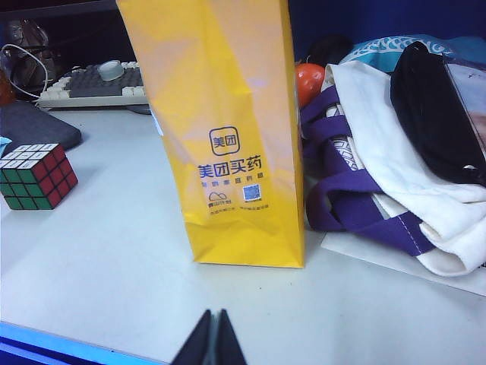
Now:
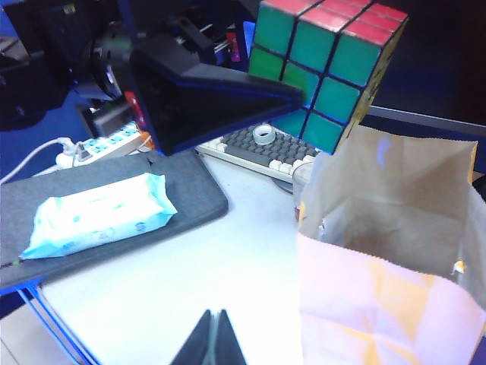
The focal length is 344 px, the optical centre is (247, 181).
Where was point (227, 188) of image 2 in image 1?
[79, 127]
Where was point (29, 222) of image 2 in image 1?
out of view
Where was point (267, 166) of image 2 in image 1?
[120, 94]
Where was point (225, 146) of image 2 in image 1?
[68, 91]
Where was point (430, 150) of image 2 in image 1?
out of view
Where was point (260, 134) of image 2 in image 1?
[106, 71]
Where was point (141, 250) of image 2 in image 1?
out of view
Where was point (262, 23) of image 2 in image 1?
out of view
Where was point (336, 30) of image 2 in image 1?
out of view
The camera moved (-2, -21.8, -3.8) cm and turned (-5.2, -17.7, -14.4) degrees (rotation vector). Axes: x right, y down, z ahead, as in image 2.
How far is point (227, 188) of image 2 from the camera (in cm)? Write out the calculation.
In image 1: (79, 127)
Lens distortion: small
Without the rotation = (79, 127) rotated by (5.2, 17.7, 14.4) degrees = (214, 76)
Parallax in y = 76 - 188 = -112 px
Pixels from centre = 76 - 181 = -105 px
Depth = (focal length * move down - pixels from centre * move ahead) / parallax = (344 * (-21.8) - (-105) * (-3.8)) / (-112) = (-7499.2 - 399) / (-112) = -7898.2 / (-112) = 70.5 cm
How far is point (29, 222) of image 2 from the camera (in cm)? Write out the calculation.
In image 1: out of view, so can't triangulate
Depth by eye ~ 61.3 cm
